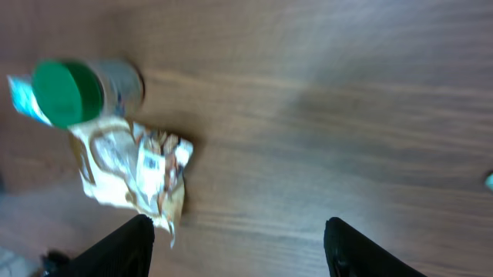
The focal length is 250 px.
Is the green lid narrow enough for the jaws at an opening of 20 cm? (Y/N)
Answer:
Y.
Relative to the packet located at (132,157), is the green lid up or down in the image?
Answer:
Up.
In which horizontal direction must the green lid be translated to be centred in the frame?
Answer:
Right.
